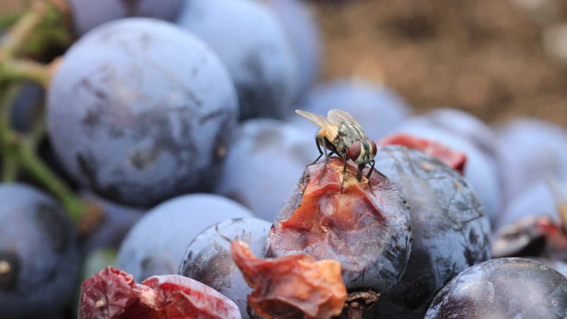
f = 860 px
The span of the dark purple grape near [142, 111] from edge to edge is 0.015 meters.
Along the camera's viewing axis, the dark purple grape near [142, 111] is 0.069 meters out.
